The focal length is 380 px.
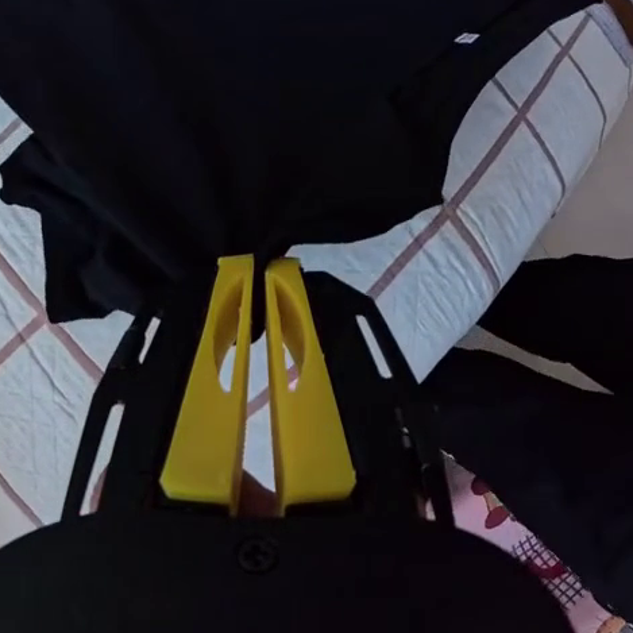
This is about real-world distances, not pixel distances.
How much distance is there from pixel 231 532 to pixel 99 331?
367 mm

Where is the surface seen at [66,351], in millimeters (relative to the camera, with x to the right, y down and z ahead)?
(-262, 45, 347)

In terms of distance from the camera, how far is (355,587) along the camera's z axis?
0.164 feet

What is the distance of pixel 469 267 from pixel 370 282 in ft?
0.433

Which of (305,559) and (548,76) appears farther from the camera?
(548,76)

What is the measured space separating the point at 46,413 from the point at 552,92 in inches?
31.42

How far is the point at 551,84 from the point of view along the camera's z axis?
450mm

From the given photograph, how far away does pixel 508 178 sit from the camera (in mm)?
448

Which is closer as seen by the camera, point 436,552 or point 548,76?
point 436,552

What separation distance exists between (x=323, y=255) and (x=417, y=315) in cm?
13.3

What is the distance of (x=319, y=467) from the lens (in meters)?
0.072

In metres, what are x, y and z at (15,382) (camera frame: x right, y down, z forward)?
(-0.332, 0.087, 0.337)

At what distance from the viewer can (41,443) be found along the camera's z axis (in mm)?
347

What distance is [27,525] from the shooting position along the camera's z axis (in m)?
0.347

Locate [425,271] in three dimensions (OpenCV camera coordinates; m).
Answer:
(0.126, -0.048, 0.430)

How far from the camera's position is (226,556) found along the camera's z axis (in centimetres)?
5.1

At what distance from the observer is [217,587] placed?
0.047m

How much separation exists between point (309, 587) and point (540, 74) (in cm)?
64.8

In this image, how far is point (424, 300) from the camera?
435mm

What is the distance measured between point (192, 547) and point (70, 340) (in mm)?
381
